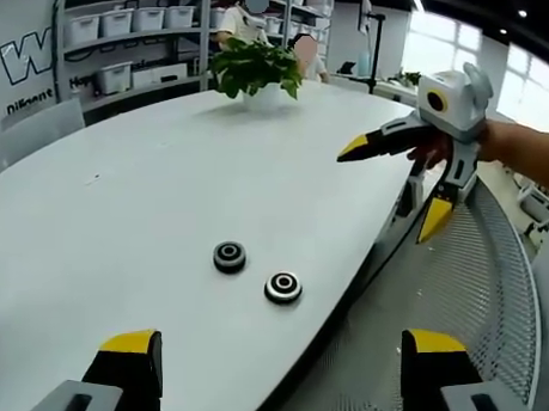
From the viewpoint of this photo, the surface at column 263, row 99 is 903 mm away.
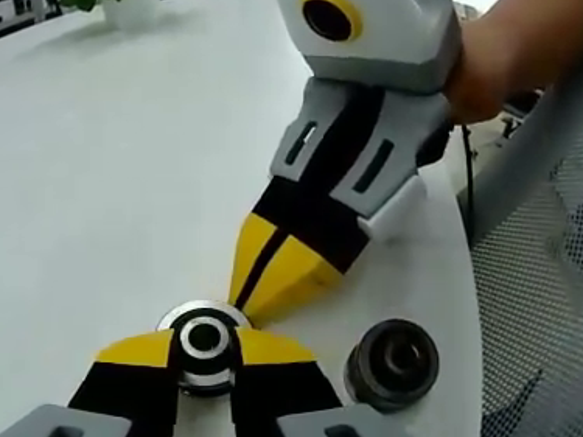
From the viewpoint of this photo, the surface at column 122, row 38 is 525 mm away.
